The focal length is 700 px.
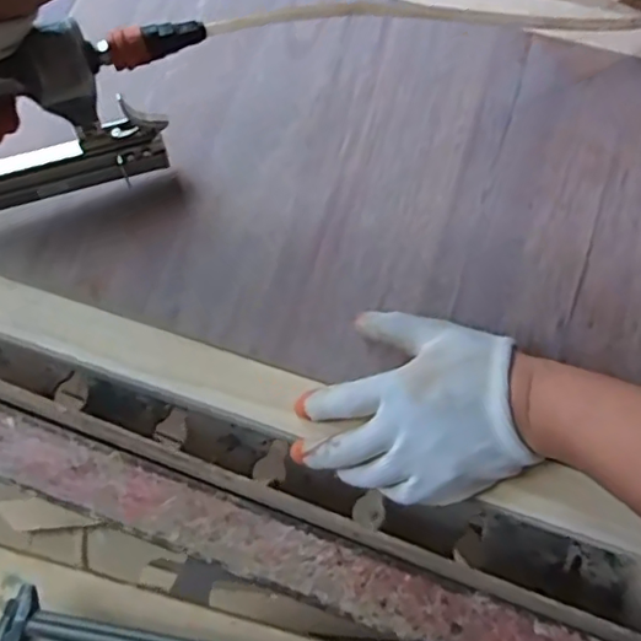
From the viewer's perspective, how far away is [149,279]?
51.5 centimetres

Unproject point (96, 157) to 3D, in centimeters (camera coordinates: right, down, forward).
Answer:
(-16.3, -12.1, 49.7)

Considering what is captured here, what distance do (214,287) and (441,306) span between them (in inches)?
6.55

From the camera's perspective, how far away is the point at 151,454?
483mm

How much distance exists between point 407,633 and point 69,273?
34.1 cm

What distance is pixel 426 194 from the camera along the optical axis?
536 mm

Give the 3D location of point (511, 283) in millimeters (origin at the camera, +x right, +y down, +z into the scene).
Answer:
(139, -30, 513)

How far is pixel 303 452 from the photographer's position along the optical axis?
47.9cm

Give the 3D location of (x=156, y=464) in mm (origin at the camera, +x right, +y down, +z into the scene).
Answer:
(-109, 93, 474)

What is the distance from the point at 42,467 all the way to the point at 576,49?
0.51 metres

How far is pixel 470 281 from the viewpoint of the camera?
0.51 metres

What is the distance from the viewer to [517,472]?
0.47 meters

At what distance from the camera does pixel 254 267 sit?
1.712 ft

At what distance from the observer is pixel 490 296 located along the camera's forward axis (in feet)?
1.67

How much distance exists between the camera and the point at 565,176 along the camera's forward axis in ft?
1.75

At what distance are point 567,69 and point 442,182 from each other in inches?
5.77
